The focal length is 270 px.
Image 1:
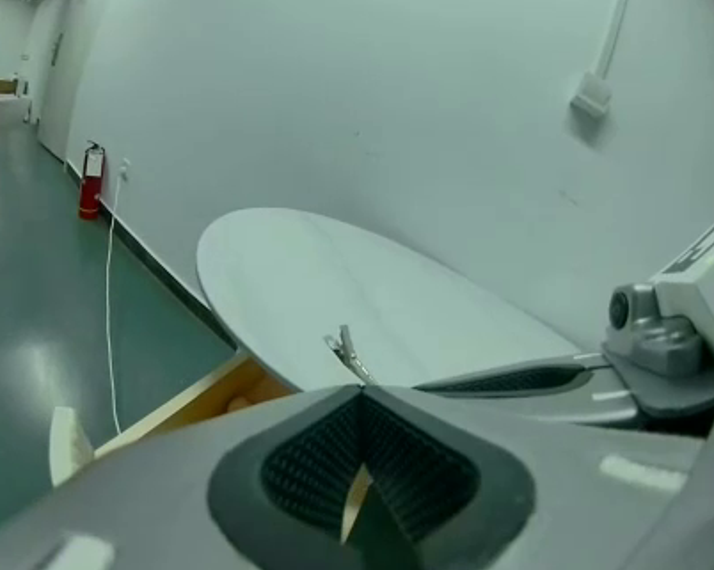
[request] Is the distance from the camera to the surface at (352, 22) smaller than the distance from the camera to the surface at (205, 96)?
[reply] Yes.
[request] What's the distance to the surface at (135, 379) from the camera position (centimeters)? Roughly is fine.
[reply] 77 cm.
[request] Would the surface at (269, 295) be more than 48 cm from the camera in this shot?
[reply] No.
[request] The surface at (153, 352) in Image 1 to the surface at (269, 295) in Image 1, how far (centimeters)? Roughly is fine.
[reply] 96 cm.
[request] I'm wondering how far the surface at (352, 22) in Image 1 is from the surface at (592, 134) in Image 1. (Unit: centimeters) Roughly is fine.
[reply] 73 cm.
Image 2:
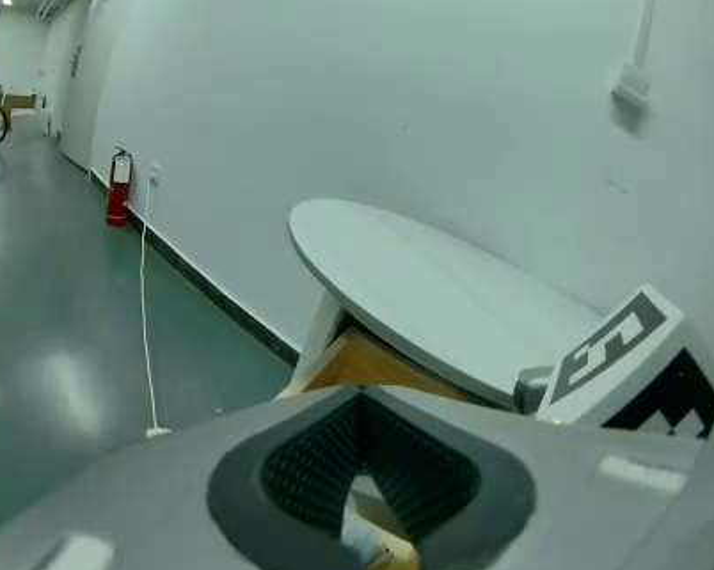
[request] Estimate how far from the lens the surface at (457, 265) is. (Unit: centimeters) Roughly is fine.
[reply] 42 cm.
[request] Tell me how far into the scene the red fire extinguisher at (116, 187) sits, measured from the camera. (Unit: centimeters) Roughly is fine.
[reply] 118 cm.
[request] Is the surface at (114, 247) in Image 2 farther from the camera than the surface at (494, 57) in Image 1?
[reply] Yes.
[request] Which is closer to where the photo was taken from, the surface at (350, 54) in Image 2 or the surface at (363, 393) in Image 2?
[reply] The surface at (363, 393) in Image 2.
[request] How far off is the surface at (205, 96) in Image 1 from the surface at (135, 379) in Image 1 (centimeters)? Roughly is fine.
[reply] 108 cm.
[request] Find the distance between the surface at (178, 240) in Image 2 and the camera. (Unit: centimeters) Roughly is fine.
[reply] 120 cm.
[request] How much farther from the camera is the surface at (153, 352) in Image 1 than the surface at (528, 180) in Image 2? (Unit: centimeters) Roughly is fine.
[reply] 30 cm.
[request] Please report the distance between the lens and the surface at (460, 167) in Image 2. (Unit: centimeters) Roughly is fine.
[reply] 64 cm.
